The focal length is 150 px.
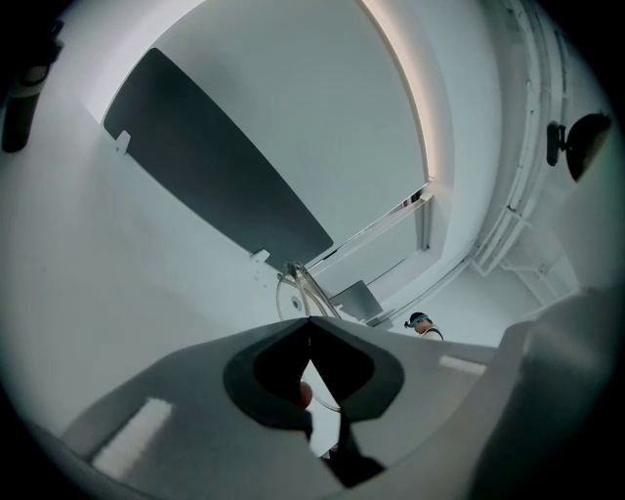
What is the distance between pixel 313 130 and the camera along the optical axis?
0.456 m

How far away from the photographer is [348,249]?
102.9cm

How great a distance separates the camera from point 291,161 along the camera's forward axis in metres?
0.508

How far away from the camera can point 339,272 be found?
45.07 inches

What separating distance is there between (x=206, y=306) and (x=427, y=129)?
3.776 ft

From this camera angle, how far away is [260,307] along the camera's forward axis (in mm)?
386

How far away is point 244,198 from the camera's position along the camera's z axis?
0.365 meters

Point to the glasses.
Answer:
(294, 286)

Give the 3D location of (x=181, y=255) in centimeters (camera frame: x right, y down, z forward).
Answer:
(-28.3, 1.6, 26.0)

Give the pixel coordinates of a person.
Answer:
[422, 322]

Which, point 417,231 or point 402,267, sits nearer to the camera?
point 417,231

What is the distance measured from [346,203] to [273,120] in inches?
18.59

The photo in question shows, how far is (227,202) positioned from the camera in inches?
14.07

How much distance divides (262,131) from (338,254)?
2.811ft

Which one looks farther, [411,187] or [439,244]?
[439,244]

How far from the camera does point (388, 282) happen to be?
1430mm

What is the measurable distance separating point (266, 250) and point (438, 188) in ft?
3.647

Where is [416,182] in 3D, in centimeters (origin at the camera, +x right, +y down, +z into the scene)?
(62.9, -39.5, 72.9)
